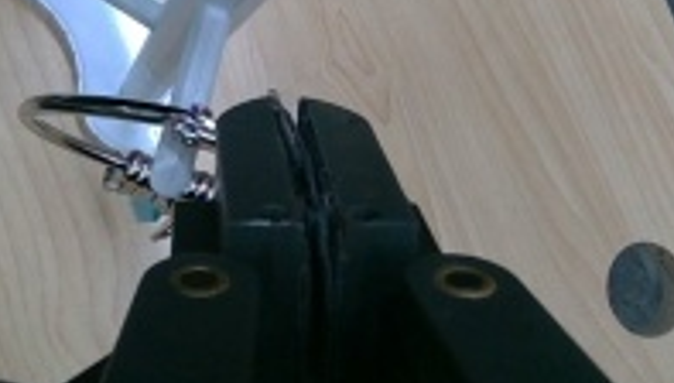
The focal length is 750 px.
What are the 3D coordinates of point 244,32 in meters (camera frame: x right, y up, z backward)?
(-0.045, 0.077, -0.352)

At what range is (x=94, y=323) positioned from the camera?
1.063 feet

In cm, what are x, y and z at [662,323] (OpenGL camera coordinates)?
(16.9, -6.8, -43.4)

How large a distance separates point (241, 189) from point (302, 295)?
1.4 centimetres

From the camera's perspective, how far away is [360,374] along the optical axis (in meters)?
0.085

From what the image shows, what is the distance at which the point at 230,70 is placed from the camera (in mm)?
349

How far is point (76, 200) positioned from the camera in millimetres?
322

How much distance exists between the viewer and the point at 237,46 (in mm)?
351

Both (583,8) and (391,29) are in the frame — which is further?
(583,8)

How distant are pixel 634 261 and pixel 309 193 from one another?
1.236 feet

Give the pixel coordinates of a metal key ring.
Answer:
[87, 121]

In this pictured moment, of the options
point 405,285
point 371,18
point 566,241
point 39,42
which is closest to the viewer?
point 405,285

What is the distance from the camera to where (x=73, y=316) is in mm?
321

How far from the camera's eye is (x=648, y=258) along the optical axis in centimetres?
43.4

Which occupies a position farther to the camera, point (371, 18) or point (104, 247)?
point (371, 18)

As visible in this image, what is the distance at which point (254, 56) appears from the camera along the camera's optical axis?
0.354m

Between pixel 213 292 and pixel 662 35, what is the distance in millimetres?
425
